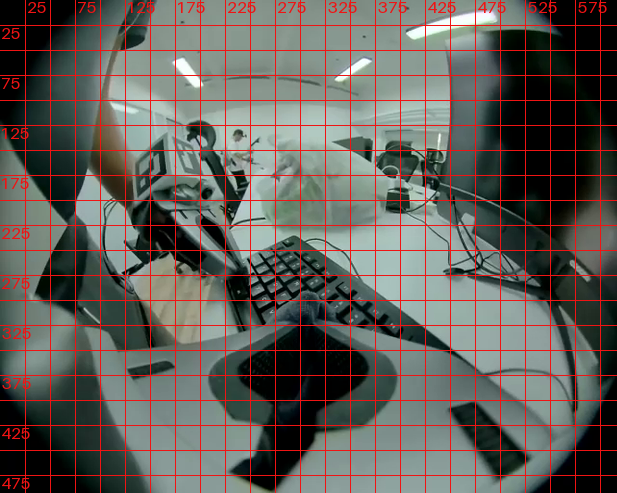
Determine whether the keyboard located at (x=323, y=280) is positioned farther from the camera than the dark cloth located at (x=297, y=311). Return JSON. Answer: {"result": true}
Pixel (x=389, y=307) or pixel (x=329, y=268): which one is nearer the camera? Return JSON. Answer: {"result": "pixel (x=389, y=307)"}
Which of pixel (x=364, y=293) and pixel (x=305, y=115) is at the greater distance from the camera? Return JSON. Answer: {"result": "pixel (x=305, y=115)"}
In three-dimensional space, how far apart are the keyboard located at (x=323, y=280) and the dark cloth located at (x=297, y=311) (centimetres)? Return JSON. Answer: {"result_cm": 6.2}
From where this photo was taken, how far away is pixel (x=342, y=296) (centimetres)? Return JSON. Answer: {"result_cm": 14.4}
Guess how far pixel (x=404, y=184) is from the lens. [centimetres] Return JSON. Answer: {"result_cm": 47.1}
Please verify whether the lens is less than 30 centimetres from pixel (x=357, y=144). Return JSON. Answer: {"result": false}
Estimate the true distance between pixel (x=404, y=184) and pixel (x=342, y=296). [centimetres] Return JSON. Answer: {"result_cm": 55.4}
